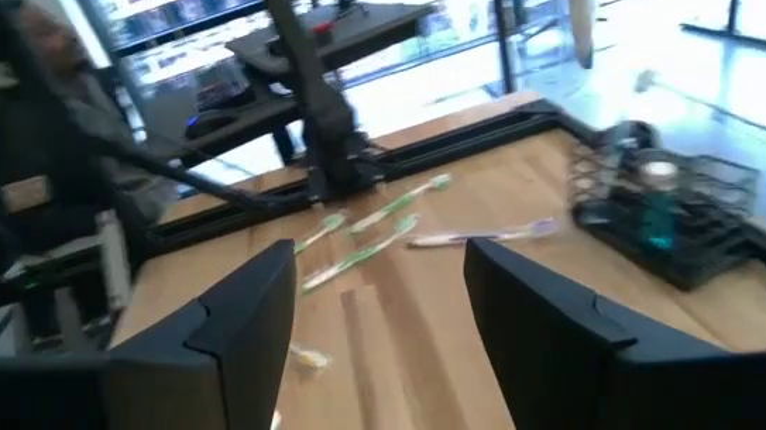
Q1. Is the white cap at [656, 171] located on the left relative to the gripper in this image? (yes/no)
A1. No.

Q2. If the hand keeps moving straight where it points, how far until the fingertips are level with the white cap at [656, 171]? (in mm) Just the number.
A2. 315

